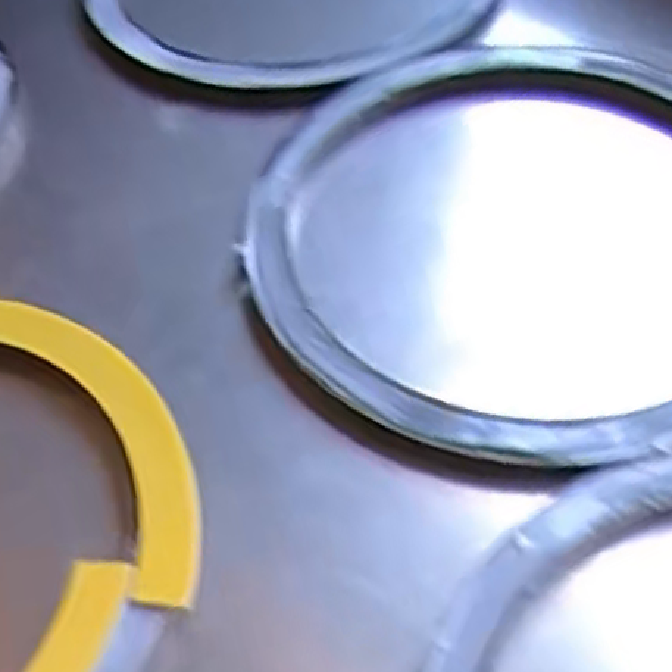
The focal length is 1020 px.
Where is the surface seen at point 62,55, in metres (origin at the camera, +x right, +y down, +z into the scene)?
(-0.215, -0.220, 0.791)

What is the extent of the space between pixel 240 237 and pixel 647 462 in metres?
0.27

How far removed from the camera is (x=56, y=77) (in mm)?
770

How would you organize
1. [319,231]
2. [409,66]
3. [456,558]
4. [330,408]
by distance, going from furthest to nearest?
[409,66] → [319,231] → [330,408] → [456,558]

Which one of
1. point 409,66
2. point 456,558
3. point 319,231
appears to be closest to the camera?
point 456,558

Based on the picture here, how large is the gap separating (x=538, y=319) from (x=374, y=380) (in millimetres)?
162

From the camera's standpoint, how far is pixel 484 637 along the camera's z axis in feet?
1.53

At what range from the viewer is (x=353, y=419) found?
21.61 inches

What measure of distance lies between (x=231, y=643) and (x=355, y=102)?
0.38m

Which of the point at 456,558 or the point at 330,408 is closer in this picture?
the point at 456,558

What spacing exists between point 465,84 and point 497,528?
338 millimetres

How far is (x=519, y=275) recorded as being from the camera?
0.67 meters

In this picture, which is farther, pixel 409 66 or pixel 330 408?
pixel 409 66

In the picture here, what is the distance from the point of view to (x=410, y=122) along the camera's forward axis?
2.292ft

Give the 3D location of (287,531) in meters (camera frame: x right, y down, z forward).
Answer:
(-0.025, 0.100, 0.524)

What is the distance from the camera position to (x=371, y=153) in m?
0.69

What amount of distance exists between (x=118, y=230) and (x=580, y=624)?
0.36 metres

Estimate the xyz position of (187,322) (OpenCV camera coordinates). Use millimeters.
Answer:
(-88, -8, 602)

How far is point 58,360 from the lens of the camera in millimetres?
565

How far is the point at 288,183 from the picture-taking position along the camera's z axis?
2.202ft

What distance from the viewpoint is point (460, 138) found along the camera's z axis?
2.260ft

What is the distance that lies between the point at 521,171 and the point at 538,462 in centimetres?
24.5

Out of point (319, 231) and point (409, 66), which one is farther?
point (409, 66)
